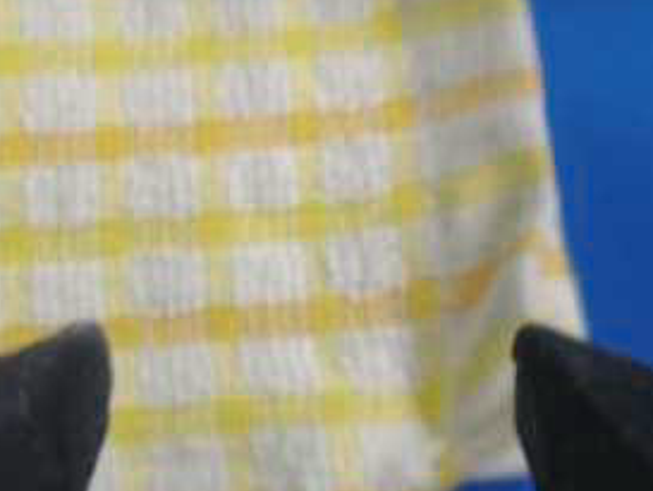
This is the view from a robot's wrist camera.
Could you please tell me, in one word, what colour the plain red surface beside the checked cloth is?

Blue

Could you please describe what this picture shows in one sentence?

A white cloth with yellow and orange checks lies on a blue surface, with two dark gripper tips at the lower left and right edges.

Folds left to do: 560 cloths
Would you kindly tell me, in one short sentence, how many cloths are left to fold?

There are 560 cloths left to fold.

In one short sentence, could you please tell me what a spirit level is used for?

A spirit level is used to check whether a surface is perfectly horizontal or vertical.

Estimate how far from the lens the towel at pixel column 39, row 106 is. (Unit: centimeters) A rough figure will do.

21 cm

